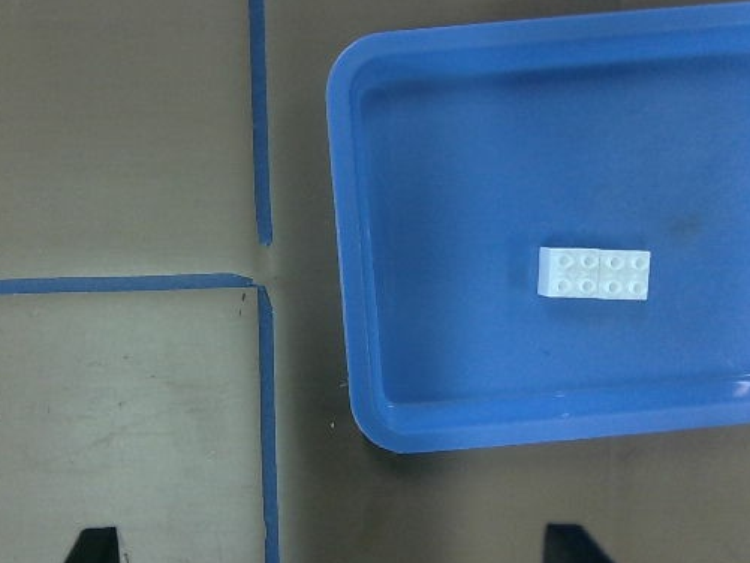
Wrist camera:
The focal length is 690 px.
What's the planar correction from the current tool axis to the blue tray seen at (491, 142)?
12.8 centimetres to the right, 11.9 centimetres up
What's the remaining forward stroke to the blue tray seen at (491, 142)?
31.4 centimetres
